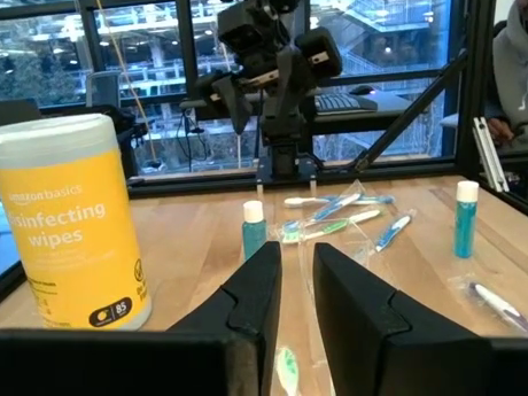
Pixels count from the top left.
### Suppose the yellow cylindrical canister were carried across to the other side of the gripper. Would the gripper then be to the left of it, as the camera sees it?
yes

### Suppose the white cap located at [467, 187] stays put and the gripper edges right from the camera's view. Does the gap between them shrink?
yes

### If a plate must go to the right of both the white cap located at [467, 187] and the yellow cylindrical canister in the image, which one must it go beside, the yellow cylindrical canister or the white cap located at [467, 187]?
the white cap

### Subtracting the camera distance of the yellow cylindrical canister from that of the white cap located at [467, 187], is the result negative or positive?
positive

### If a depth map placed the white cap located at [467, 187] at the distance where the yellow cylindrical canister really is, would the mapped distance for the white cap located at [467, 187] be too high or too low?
too low

